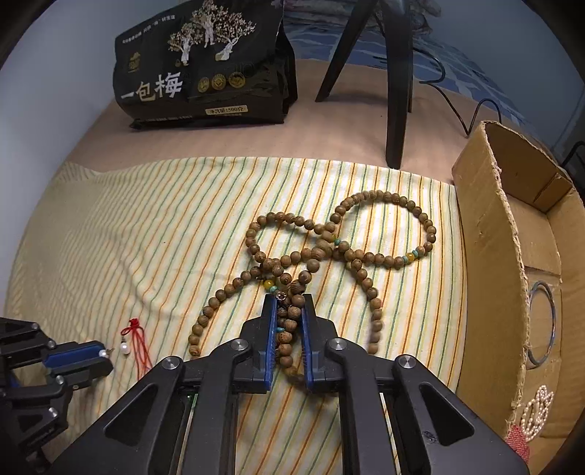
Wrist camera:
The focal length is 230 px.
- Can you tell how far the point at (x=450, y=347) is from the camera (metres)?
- 0.098 metres
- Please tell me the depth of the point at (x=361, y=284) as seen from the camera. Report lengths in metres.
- 0.124 metres
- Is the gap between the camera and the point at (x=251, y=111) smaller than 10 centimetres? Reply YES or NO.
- NO
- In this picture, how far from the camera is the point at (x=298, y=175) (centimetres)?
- 16.1 centimetres
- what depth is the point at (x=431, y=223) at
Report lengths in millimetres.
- 131 millimetres
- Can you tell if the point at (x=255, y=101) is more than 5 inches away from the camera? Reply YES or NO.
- YES
